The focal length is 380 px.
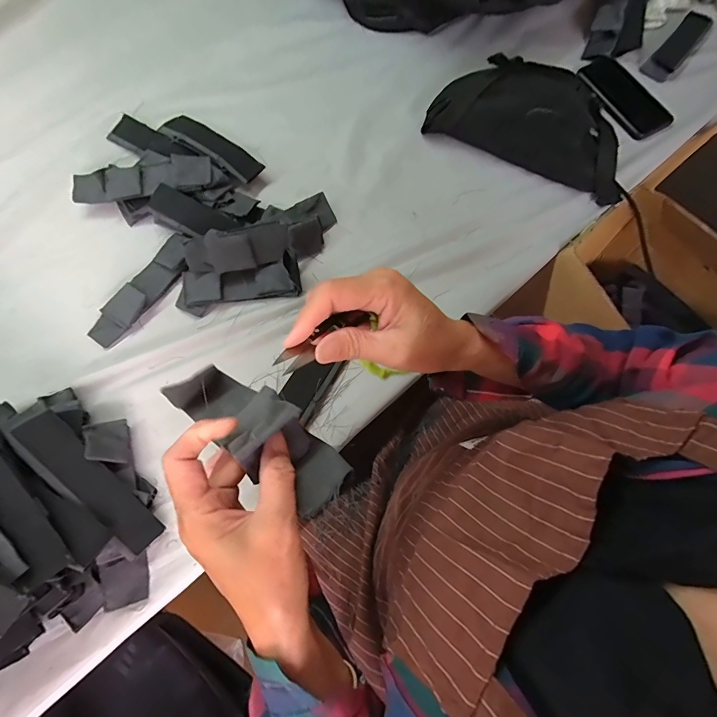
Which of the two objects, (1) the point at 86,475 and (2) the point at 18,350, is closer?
(1) the point at 86,475

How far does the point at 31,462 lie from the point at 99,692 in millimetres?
576

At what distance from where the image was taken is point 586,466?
0.208 meters

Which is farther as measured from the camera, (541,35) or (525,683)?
(541,35)

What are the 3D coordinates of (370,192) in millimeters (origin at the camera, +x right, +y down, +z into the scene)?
(18, -256, 582)

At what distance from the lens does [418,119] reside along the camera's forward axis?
23.28 inches

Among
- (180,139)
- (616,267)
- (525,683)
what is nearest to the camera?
(525,683)

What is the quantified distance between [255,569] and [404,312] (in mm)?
169

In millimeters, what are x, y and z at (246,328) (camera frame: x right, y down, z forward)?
(-151, -41, 506)

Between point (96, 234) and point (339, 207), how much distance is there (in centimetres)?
36.0

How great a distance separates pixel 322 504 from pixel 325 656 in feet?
0.343

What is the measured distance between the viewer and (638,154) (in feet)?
2.364

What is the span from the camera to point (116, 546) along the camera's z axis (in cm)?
40.2

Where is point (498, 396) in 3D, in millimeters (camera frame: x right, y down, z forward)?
(143, 39, 383)

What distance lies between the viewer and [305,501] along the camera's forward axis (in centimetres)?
23.1

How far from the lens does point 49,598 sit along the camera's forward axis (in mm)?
379

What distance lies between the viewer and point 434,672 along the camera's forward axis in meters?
0.198

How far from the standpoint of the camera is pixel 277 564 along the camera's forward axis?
0.206 metres

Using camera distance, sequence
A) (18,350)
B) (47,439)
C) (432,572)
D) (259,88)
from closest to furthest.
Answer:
(432,572)
(47,439)
(18,350)
(259,88)

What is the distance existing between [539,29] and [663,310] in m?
0.683

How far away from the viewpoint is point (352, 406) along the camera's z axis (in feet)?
1.558

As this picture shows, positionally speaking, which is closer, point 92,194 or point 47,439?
point 47,439

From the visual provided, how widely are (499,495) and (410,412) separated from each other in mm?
274
